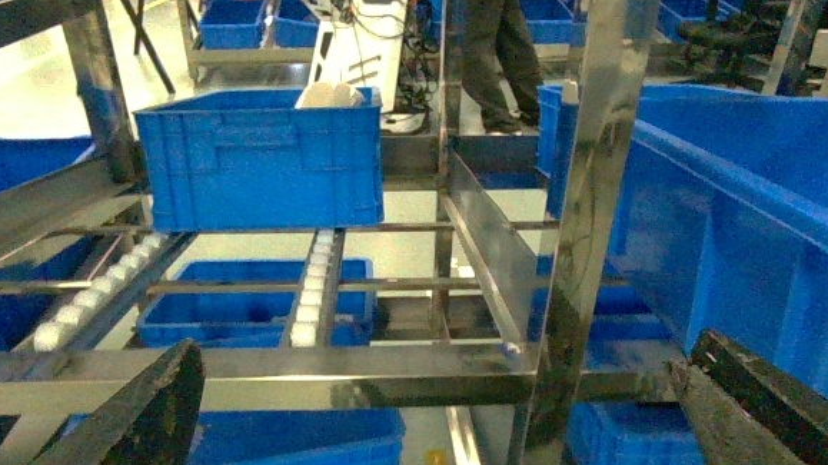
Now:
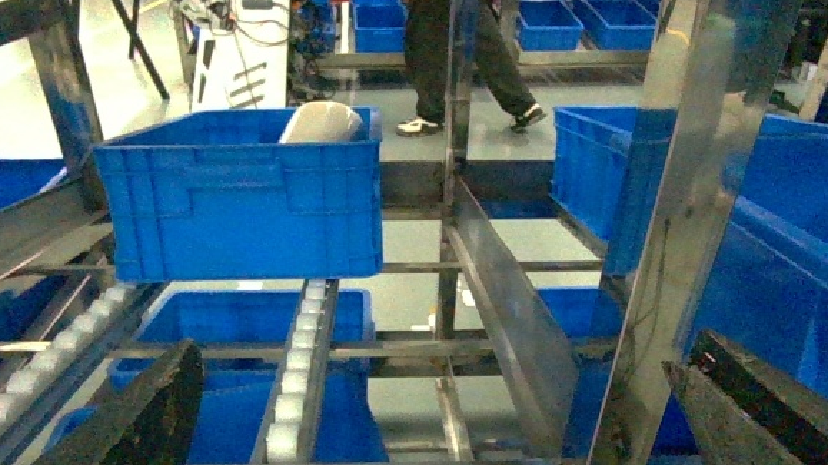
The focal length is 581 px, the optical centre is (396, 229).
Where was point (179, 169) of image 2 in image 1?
[208, 131]
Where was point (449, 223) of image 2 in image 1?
[444, 193]
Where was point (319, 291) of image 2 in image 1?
[329, 237]
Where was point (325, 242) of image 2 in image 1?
[333, 195]
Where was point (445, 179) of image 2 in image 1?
[439, 153]
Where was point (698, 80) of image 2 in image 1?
[602, 24]
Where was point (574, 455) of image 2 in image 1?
[535, 339]
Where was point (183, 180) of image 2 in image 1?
[212, 141]
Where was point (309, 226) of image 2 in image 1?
[320, 181]
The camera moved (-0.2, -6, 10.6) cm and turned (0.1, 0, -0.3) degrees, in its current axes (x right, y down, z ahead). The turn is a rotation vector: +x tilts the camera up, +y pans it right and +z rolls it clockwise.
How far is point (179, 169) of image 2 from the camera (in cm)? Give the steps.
Same point in image 1: (208, 131)
Lens distortion: small
With the camera's turn undone = (208, 131) rotated by (-0.1, 0, 0.3) degrees = (209, 131)
Disparity in y = 131 - 169 = -38 px
Pixels from centre = 131 - 229 = -98 px
Depth = (focal length * move down - pixels from centre * move ahead) / disparity = (581 * (-6) - (-98) * 10.6) / (-38) = (-3486 - (-1038.8)) / (-38) = -2447.2 / (-38) = 64.4 cm
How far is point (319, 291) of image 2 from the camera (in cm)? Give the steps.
Same point in image 1: (329, 237)
Lens distortion: small
With the camera's turn undone = (329, 237) rotated by (-0.1, 0, 0.3) degrees = (329, 238)
Disparity in y = 238 - 291 = -53 px
Pixels from centre = 238 - 229 = 9 px
Depth = (focal length * move down - pixels from centre * move ahead) / disparity = (581 * (-6) - 9 * 10.6) / (-53) = (-3486 - 95.4) / (-53) = -3581.4 / (-53) = 67.6 cm
